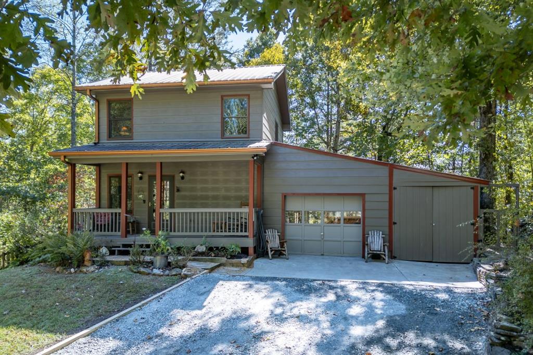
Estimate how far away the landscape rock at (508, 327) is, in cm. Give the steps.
Endpoints: (494, 324), (522, 329)
Real size ≈ 32.3 cm
Size in the image = √((522 - 494)² + (329 - 324)²) = 28 px
Focal length ≈ 340 px
Distance from the camera = focal length × real size / size in the image = 340 × 32.3 / 28 = 392.2 cm
